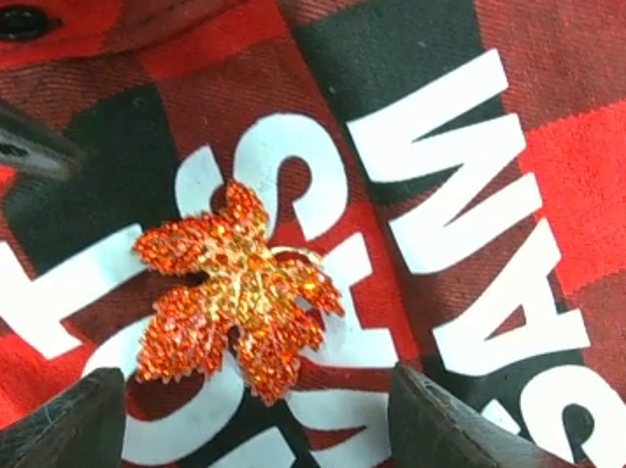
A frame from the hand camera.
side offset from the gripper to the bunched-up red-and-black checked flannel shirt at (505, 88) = 0.053 m to the right
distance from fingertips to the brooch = 0.022 m
